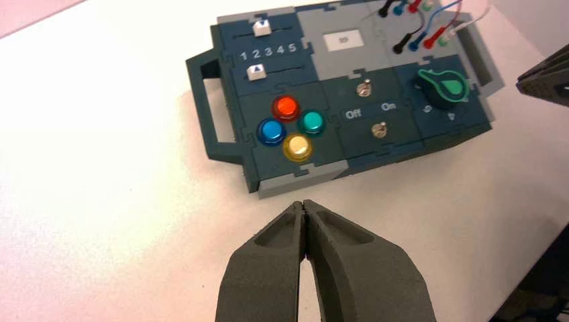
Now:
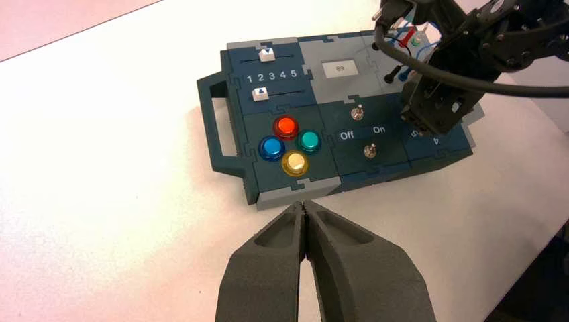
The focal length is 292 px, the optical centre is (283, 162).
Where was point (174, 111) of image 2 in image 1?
[166, 96]
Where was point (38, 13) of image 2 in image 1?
out of view
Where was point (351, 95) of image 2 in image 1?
[356, 69]
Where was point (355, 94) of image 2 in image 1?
[361, 68]
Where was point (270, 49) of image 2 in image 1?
[265, 22]
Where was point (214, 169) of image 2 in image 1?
[210, 157]
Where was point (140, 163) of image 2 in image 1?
[132, 153]
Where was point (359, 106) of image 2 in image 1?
[366, 81]
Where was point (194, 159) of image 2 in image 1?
[189, 147]
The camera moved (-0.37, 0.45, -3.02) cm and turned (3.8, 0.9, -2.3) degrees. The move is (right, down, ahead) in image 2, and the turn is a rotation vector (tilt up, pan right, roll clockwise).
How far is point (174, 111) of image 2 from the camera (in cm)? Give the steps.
Match in image 1: (166, 96)
Lens distortion: small
With the camera's turn undone = (166, 96) rotated by (-3.8, -0.9, 2.3) degrees = (165, 111)
Shift in x = 165 − 174 = -9 px, too small to triangulate
Depth ≈ 44.8 cm
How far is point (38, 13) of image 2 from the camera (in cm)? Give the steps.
Match in image 1: out of view, so can't triangulate
Depth ≈ 46.3 cm
